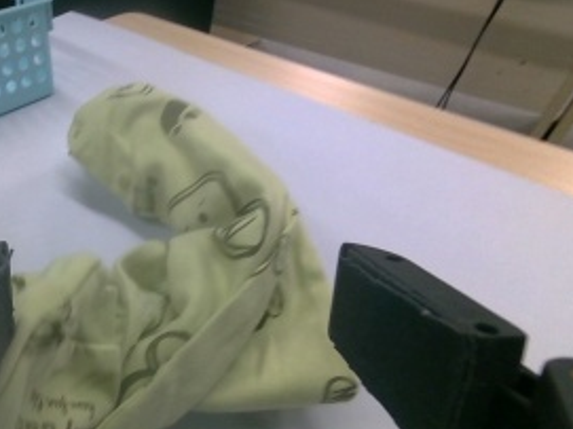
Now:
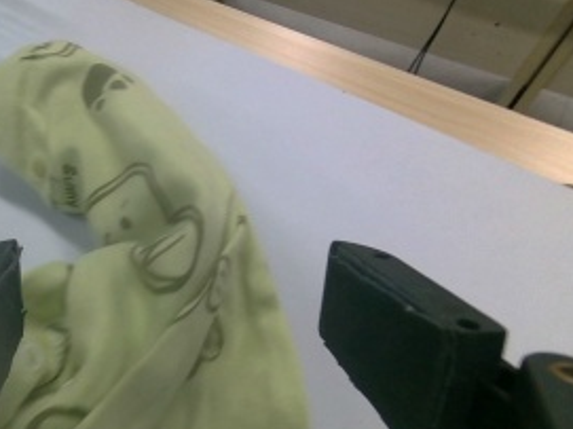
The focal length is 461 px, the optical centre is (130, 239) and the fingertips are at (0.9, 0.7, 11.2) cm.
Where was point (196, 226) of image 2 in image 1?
[264, 211]
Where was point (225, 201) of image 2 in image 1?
[282, 197]
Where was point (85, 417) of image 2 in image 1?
[188, 340]
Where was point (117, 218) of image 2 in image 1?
[195, 214]
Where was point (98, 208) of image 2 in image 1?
[177, 208]
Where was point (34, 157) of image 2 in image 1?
[120, 173]
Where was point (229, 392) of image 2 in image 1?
[290, 338]
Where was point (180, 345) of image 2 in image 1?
[257, 293]
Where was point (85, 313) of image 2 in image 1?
[183, 271]
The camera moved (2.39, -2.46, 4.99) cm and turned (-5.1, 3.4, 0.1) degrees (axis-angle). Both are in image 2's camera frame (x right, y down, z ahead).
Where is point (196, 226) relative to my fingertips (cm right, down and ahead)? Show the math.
In image 1: (264, 211)
Lens distortion: small
Without the rotation = (264, 211) rotated by (5.1, -3.4, -0.1) degrees = (236, 170)
Shift in y = 170 - 226 = -56 px
Pixels from centre = 170 - 239 = -69 px
Depth = (focal length * move down - pixels from centre * move ahead) / shift = (461 * (-2.46) - (-69) * 4.99) / (-56) = (-1134.06 - (-344.31)) / (-56) = -789.75 / (-56) = 14.1 cm
Right of the camera = (x - centre x) * depth / focal length = (196 - 130) * 14.1 / 461 = 2.0 cm
Down from the camera = (y - centre y) * depth / focal length = (226 - 239) * 14.1 / 461 = -0.4 cm
From the fingertips = (right, down, depth) - fingertips = (2.0, -0.4, 14.1) - (0.9, 0.7, 11.2) = (1.1, -1.1, 2.9) cm
Between the fingers? no
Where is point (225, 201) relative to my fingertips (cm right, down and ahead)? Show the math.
In image 1: (282, 197)
Lens distortion: small
Without the rotation = (282, 197) rotated by (5.1, -3.4, -0.1) degrees = (254, 156)
Shift in y = 156 - 201 = -45 px
Pixels from centre = 156 - 239 = -83 px
Depth = (focal length * move down - pixels from centre * move ahead) / shift = (461 * (-2.46) - (-83) * 4.99) / (-45) = (-1134.06 - (-414.17)) / (-45) = -719.89 / (-45) = 16.0 cm
Right of the camera = (x - centre x) * depth / focal length = (225 - 130) * 16.0 / 461 = 3.3 cm
Down from the camera = (y - centre y) * depth / focal length = (201 - 239) * 16.0 / 461 = -1.3 cm
From the fingertips = (right, down, depth) - fingertips = (3.3, -1.3, 16.0) - (0.9, 0.7, 11.2) = (2.4, -2.0, 4.8) cm
Between the fingers? no
